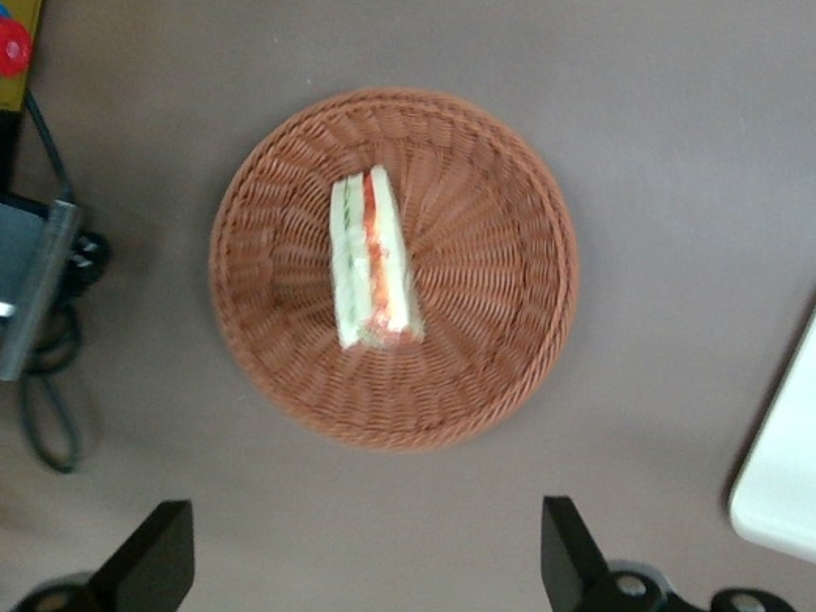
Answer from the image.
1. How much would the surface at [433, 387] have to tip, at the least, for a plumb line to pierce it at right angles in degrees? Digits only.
31
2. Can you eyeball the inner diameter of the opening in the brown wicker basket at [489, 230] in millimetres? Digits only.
277
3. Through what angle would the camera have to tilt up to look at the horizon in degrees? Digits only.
76
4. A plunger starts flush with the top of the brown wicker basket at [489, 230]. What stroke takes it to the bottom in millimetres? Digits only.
42
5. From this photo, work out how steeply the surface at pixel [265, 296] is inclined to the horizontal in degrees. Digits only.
49
